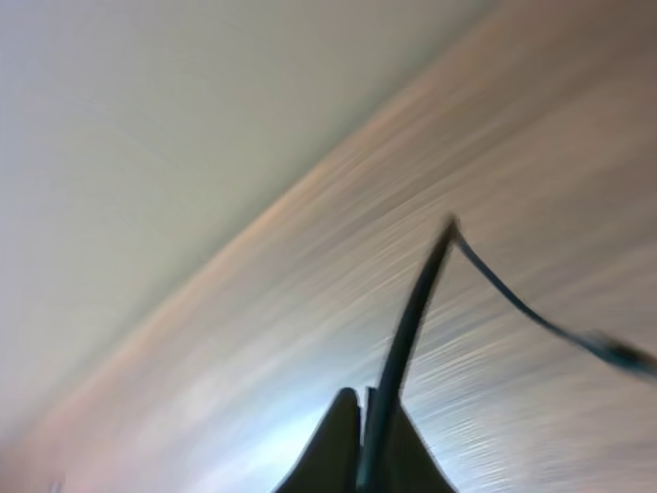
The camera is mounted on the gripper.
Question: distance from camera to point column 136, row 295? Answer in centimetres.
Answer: 57.8

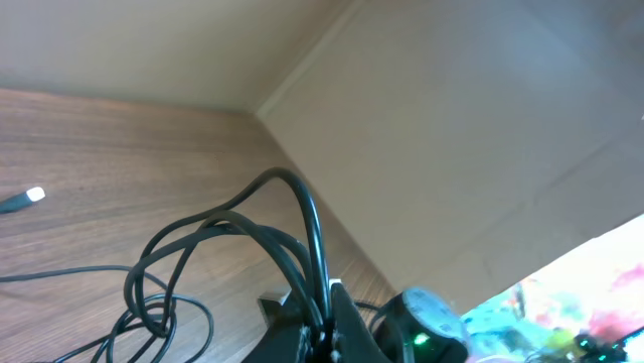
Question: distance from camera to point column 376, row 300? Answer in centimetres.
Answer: 77.5

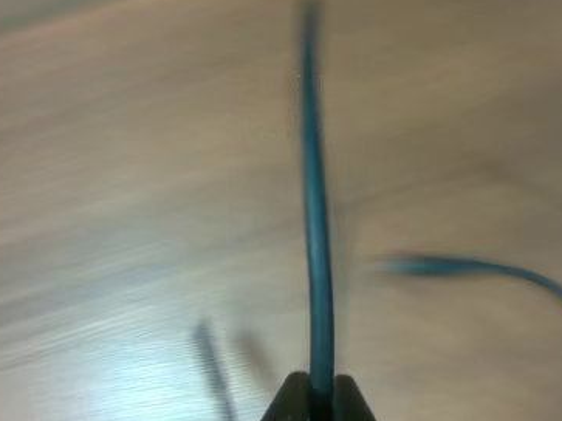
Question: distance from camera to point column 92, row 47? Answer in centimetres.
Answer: 40.9

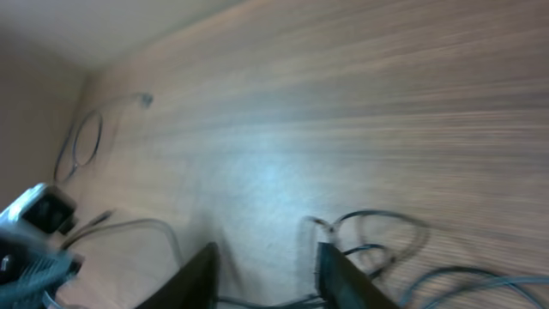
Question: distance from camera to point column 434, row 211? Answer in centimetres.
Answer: 22.5

